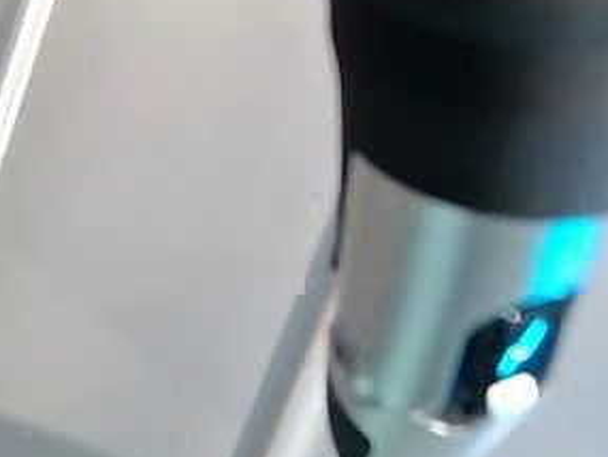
Which is further off, point 466,152 or point 92,24?
A) point 92,24
B) point 466,152
A
Tell me how far it is between point 602,242 and point 92,24.
A) 9 inches
B) 6 inches
B
Point 131,112 is how far from point 540,449?
A) 1 inch
B) 2 inches
C) 5 inches
D) 3 inches
C
Which lies at the greater depth: point 316,270 or point 510,278?
A) point 316,270
B) point 510,278
A
Tell me how far it is between point 316,270 and point 466,152. No need to be exact.
4 inches
What depth would a depth sensor at the camera report for point 602,242?
A) 4 inches
B) 7 inches
B
Tell me how far into the scene point 540,449 sits, measured from the camera.
A) 13 inches
B) 7 inches
C) 25 inches
B
